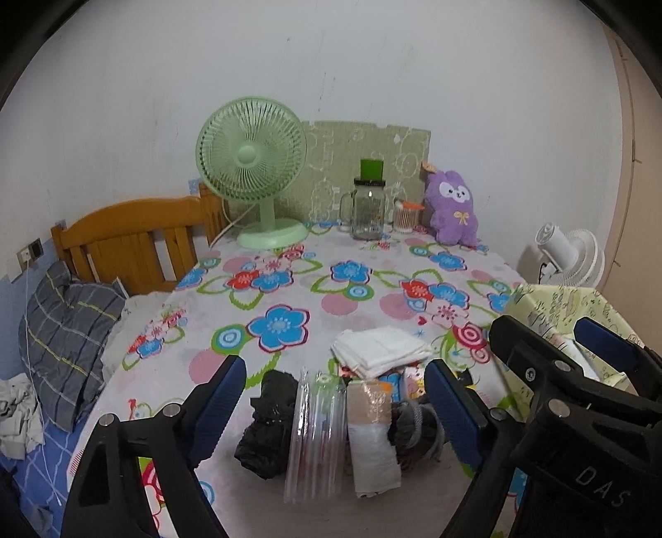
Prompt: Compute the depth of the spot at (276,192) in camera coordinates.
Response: roughly 46.7 cm

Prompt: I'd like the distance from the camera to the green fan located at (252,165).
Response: roughly 40.1 cm

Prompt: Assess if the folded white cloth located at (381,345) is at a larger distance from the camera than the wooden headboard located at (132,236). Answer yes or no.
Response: no

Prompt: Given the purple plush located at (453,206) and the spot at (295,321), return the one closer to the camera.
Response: the spot at (295,321)

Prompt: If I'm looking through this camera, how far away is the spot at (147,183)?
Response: roughly 58.6 cm

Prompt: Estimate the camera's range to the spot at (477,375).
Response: roughly 25.1 cm

